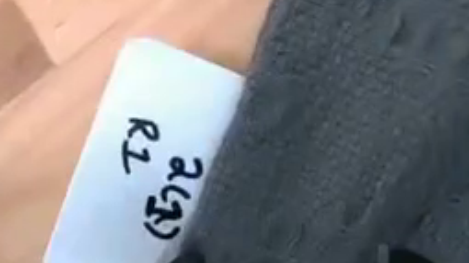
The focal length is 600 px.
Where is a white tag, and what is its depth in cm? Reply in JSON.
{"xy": [137, 175], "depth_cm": 12.5}
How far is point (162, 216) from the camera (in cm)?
12.5
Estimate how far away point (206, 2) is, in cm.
11.6
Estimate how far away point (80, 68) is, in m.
0.126
